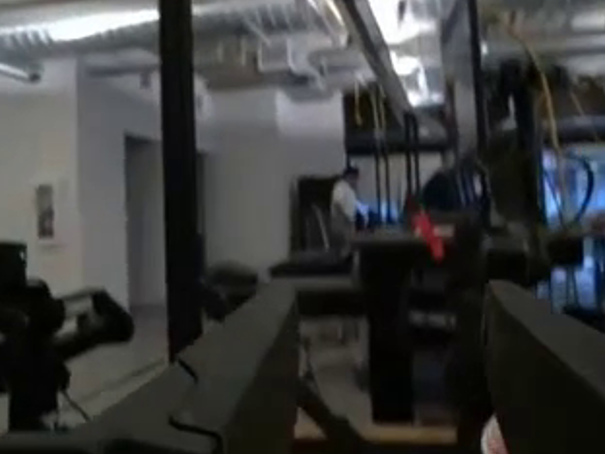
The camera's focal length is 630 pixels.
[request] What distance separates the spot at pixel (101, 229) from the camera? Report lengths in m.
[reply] 5.567
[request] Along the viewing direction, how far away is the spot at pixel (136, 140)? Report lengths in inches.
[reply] 239.3
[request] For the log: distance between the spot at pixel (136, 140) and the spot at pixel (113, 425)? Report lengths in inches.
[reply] 247.1
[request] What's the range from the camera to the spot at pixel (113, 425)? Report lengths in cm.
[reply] 6.2
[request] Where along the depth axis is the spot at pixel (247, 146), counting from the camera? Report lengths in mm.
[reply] 5643
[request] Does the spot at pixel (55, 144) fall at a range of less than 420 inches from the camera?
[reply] Yes
